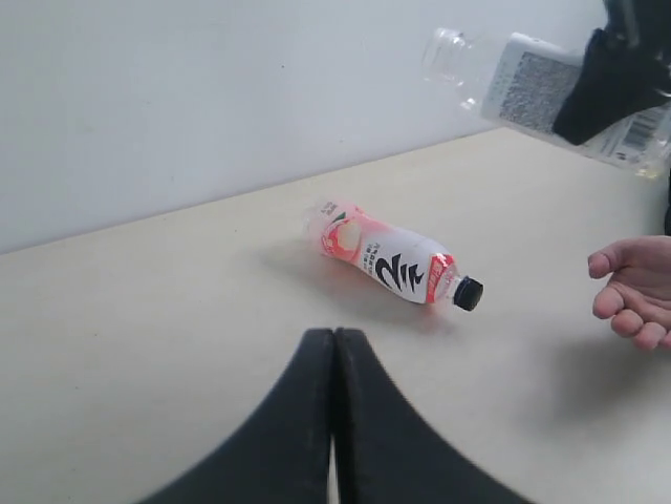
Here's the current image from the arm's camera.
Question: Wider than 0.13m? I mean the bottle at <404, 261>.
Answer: No

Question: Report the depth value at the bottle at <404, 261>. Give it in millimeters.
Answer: Roughly 507mm.

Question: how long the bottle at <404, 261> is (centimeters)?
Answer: 20.7cm, roughly.

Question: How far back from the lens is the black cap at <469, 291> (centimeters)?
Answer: About 49.9cm.

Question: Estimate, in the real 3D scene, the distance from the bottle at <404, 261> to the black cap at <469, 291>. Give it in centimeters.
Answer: Looks like 6.8cm.

